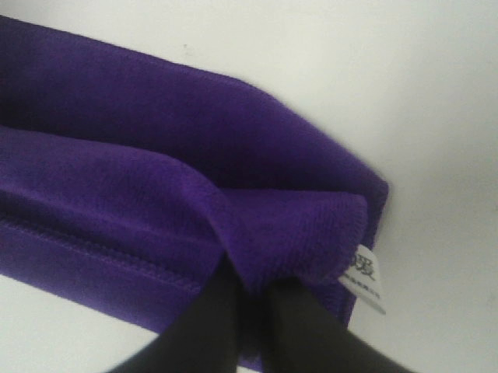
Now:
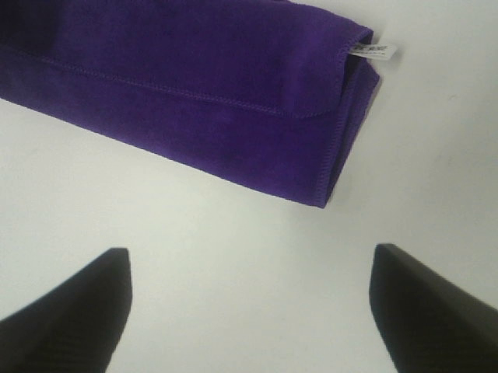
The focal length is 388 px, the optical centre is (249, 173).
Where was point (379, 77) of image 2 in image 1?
[388, 184]
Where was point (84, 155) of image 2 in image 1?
[9, 305]
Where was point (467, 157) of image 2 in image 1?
out of view
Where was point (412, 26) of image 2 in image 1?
[424, 112]
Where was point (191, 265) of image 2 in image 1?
out of view
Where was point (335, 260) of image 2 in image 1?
out of view
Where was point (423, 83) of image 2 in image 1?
[451, 188]
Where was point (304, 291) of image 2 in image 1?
out of view
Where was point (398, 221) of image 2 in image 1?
out of view
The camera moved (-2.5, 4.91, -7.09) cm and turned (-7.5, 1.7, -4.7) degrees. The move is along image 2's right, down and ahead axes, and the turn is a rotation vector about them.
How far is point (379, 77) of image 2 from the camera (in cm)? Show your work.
Match in image 1: (388, 184)
Lens distortion: small
With the camera's turn undone = (388, 184) rotated by (7.5, -1.7, 4.7) degrees = (376, 144)
Parallax in y = 144 - 77 = 67 px
Pixels from centre = 144 - 173 = -29 px
Depth = (focal length · move down - pixels from centre · move ahead) / parallax = (388 · 4.91 - (-29) · (-7.09)) / 67 = (1905.08 - 205.61) / 67 = 1699.47 / 67 = 25.4 cm
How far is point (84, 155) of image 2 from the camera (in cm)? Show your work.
Match in image 1: (9, 305)
Lens distortion: small
With the camera's turn undone = (9, 305) rotated by (7.5, -1.7, 4.7) degrees = (-7, 232)
Parallax in x = -7 - 84 = -91 px
Pixels from centre = -7 - 249 = -256 px
Depth = (focal length · move right - pixels from centre · move ahead) / parallax = (388 · (-2.5) - (-256) · (-7.09)) / (-91) = (-970 - 1815.04) / (-91) = -2785.04 / (-91) = 30.6 cm
